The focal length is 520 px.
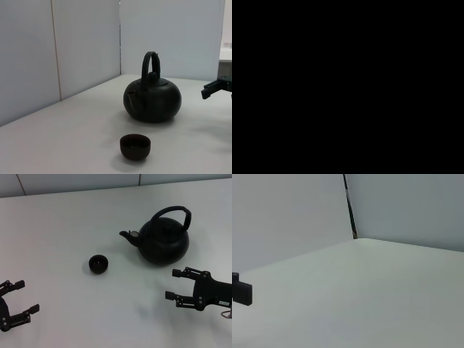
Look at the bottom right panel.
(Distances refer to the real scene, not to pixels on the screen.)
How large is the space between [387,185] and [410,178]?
6.4cm

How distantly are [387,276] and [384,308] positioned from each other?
0.135 metres

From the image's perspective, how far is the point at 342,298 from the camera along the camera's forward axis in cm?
68.2

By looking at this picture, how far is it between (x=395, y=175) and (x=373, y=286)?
0.857ft

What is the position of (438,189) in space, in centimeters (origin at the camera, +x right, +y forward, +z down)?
(14.3, 81.5, -11.2)

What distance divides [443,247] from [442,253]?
3.2 centimetres

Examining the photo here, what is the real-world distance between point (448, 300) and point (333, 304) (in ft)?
0.481

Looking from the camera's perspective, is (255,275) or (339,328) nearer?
(339,328)

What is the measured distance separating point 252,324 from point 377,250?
1.091 feet

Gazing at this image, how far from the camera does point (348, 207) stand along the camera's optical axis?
3.339 ft

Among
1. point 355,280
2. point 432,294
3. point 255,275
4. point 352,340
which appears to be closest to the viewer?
point 352,340

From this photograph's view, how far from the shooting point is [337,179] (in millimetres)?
995

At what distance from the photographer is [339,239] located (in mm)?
1015

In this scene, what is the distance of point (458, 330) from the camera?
518 millimetres

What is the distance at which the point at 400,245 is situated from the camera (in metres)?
0.914

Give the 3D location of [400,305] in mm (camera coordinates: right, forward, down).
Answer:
(62, 615, 53)

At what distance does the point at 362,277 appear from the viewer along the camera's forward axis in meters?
0.762

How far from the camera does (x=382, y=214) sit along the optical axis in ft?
3.118

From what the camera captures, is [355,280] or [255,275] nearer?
[355,280]

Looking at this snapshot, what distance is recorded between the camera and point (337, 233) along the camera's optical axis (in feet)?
3.321

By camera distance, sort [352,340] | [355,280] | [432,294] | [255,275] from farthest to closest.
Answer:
[255,275]
[355,280]
[432,294]
[352,340]

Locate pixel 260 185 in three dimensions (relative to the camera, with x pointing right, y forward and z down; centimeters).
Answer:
(-15.3, 91.2, -13.3)
